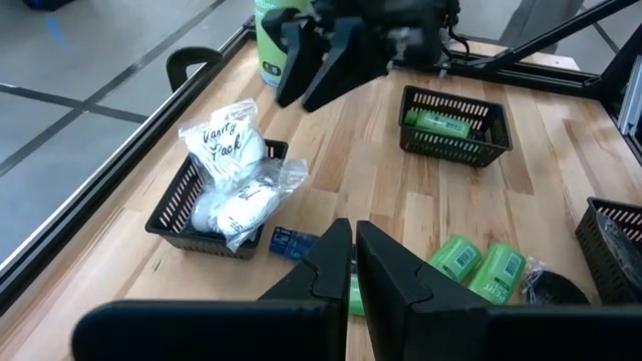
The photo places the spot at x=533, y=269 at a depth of 36 cm.
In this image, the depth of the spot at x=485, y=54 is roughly 70 cm.
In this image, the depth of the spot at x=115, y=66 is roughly 228 cm.
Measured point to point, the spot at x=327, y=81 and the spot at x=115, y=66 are 260 cm apart.
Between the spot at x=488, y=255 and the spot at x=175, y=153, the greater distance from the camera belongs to the spot at x=175, y=153.
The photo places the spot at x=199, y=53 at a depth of 58 cm.
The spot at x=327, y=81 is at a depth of 27 cm.
